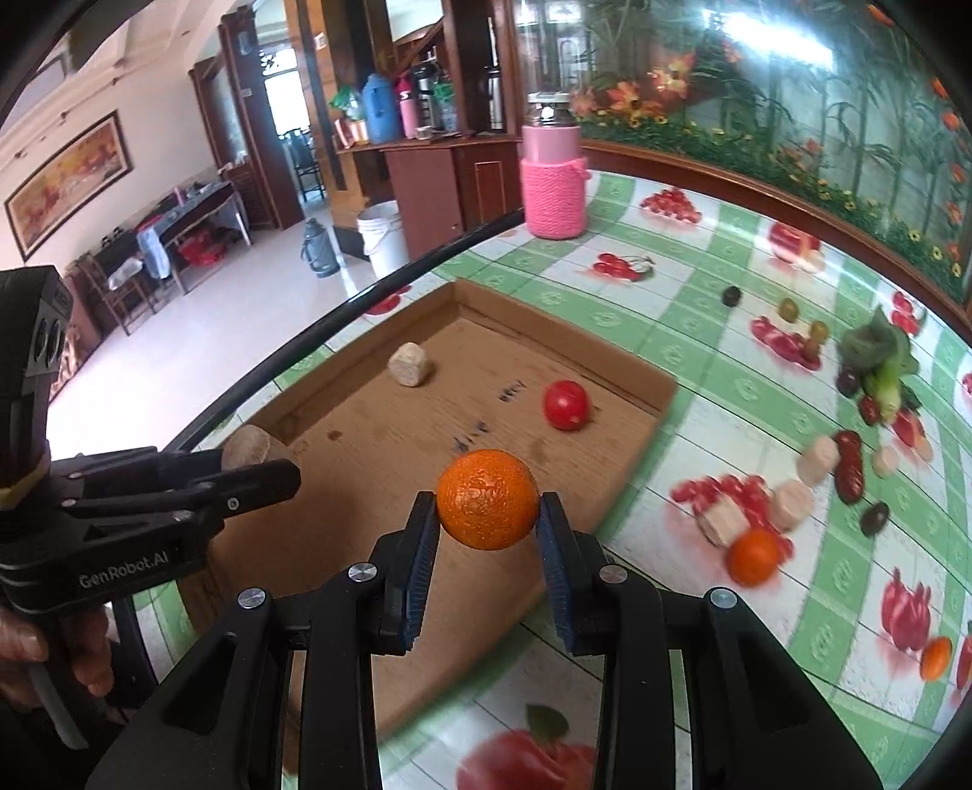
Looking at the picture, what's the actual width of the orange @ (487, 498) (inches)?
1.2 in

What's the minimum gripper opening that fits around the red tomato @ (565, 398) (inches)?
1.1 in

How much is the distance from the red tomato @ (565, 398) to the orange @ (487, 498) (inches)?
5.0 in

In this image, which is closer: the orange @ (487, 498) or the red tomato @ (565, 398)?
the orange

